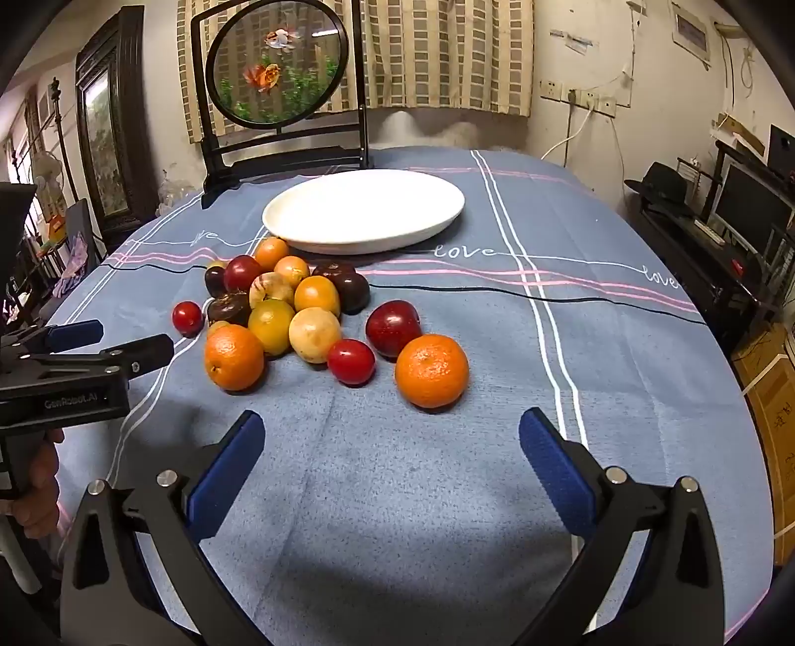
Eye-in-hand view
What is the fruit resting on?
A table covered with a blue cloth
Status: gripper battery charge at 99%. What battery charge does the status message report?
99%
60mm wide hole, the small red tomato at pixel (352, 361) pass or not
Yep
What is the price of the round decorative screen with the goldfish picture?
I can't tell its price from the photo.
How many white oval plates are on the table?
There is one white oval plate.
